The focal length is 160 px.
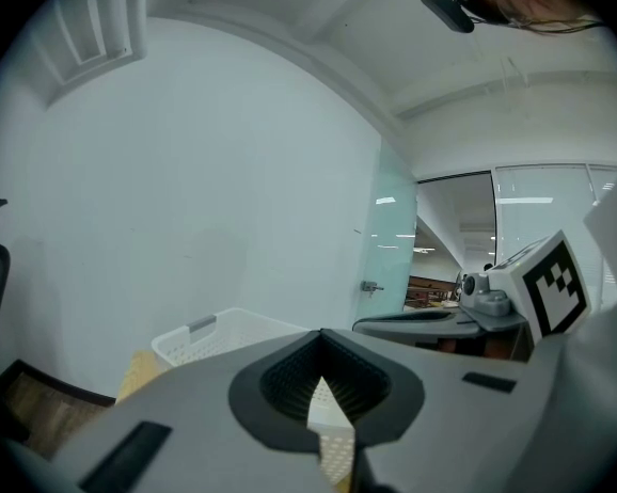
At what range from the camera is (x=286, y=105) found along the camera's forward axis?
2.959ft

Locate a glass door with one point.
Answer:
(392,244)

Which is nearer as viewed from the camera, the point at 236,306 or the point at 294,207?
the point at 236,306

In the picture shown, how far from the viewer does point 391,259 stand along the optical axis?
1.440 metres

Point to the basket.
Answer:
(208, 336)

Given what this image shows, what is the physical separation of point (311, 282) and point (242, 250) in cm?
47.6

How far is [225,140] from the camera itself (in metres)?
0.737

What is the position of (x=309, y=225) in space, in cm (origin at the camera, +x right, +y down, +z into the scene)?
(0.3, -13.3, 102.4)

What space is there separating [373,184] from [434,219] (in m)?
2.073

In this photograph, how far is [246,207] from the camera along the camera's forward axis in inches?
32.25

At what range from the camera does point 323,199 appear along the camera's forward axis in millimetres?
1080

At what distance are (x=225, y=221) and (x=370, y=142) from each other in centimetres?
147.1

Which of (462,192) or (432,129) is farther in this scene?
(462,192)

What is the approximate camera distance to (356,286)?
1.255 m

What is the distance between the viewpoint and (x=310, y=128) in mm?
1007

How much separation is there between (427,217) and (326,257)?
7.617 feet

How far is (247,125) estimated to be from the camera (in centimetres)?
78.7

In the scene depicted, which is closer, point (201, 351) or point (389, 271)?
point (201, 351)

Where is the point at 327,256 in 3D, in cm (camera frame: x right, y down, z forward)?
(12.8, 7.0, 110.5)
